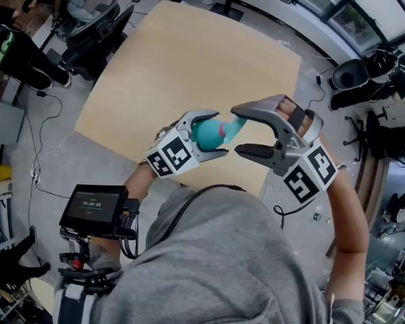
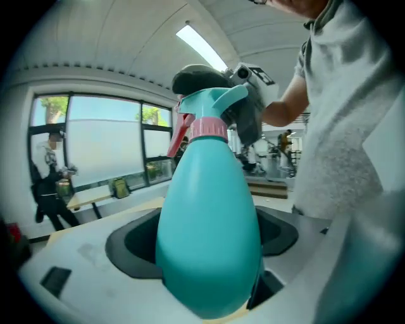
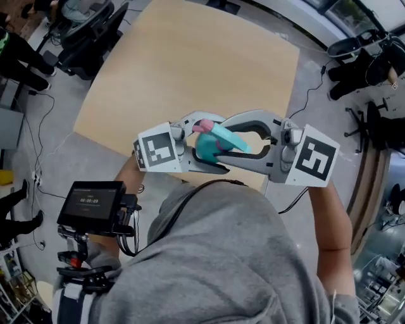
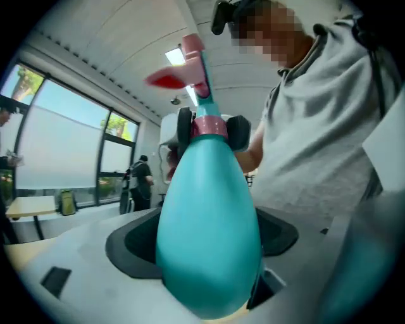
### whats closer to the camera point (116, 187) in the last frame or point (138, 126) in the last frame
point (116, 187) in the last frame

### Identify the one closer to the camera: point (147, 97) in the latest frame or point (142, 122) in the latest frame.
point (147, 97) in the latest frame

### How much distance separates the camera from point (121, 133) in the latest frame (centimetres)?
199

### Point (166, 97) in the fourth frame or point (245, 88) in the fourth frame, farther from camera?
point (166, 97) in the fourth frame

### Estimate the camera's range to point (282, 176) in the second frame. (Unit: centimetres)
249

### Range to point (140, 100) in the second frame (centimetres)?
194

